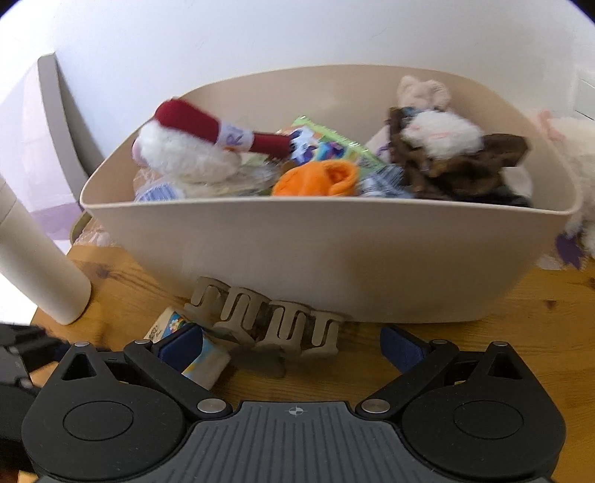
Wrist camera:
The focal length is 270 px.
Looking through the camera, the spot at (388, 338) is about 11.6 cm away.
The photo places the spot at (191, 219) at a depth of 11.0 cm.
As for the spot at (102, 127) and the spot at (97, 185), the farther away is the spot at (102, 127).
Of the spot at (232, 205) and the spot at (198, 315), the one sitting further away is the spot at (198, 315).
The z-distance from the camera to the spot at (459, 77) is 15.4 cm.
